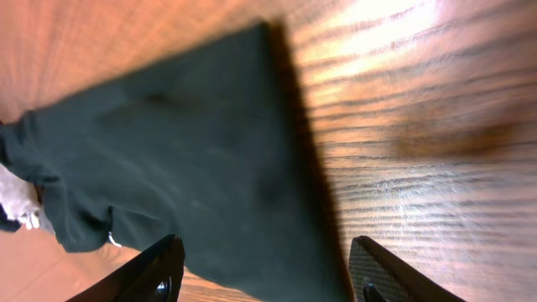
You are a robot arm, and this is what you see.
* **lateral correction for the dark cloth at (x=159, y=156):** Left.
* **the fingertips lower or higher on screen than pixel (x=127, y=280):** Higher.
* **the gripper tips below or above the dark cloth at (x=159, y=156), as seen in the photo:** Below.
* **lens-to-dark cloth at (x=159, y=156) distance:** 0.187 m.
